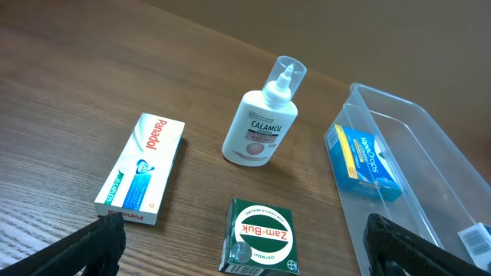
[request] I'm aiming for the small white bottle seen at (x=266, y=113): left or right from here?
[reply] Right, that's it.
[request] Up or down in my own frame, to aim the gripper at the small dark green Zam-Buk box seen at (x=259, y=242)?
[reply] You'd move down.
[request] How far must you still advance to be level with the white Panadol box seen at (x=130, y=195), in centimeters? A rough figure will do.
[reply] The white Panadol box seen at (x=130, y=195): 10 cm.
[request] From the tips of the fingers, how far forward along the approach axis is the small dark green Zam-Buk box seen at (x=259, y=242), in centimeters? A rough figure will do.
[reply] That'd be 9 cm.
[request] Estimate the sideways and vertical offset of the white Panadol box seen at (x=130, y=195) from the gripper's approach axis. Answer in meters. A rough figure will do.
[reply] The gripper should go 0.10 m to the left and 0.07 m down.
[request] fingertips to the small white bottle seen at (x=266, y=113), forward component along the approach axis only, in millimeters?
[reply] I'd say 166 mm.
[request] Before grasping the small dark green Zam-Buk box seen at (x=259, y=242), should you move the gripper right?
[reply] yes
